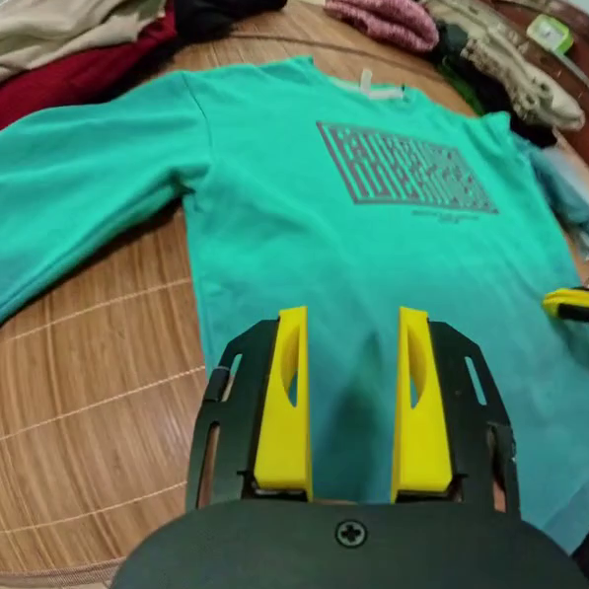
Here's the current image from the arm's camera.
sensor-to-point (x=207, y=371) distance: 18 cm
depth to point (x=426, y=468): 6 cm
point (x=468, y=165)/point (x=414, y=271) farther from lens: point (x=468, y=165)
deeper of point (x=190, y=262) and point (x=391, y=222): point (x=391, y=222)
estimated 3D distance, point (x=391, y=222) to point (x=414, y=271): 6 cm
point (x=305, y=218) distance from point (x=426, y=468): 23 cm
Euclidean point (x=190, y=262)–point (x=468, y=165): 46 cm
